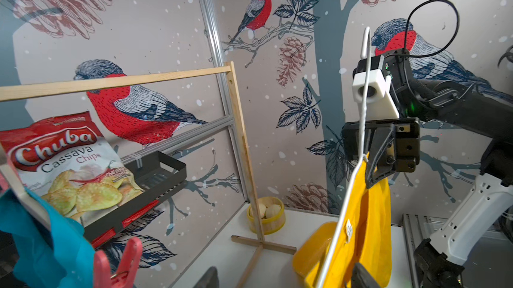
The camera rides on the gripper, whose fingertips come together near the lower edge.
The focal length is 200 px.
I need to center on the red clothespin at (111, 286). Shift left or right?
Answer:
left
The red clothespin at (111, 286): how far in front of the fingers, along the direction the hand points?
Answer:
around 1.7 centimeters
